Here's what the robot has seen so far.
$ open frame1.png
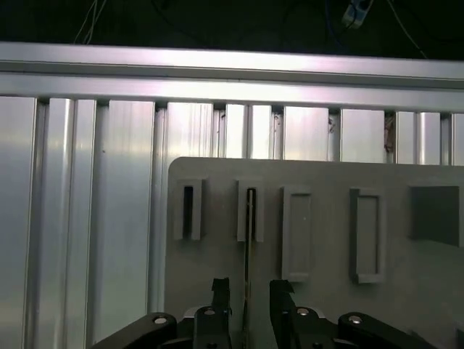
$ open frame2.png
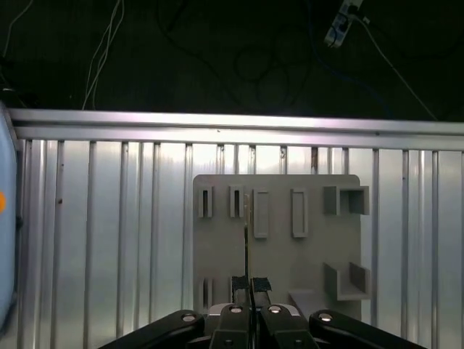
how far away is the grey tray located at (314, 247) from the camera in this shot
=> 353 millimeters
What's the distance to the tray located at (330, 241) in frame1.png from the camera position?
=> 186 millimeters
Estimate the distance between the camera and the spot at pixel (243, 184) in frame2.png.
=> 351 millimeters
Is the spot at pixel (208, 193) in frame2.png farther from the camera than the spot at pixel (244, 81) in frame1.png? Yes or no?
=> yes
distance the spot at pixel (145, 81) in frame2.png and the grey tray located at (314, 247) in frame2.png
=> 1077 millimeters
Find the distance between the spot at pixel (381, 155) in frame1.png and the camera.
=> 197 millimeters
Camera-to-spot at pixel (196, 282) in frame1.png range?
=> 184 millimeters
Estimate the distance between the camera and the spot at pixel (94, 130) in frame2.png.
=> 356 millimeters
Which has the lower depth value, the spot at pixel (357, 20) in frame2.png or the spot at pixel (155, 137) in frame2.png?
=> the spot at pixel (155, 137) in frame2.png
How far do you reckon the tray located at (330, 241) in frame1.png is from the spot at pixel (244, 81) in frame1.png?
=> 122 millimeters
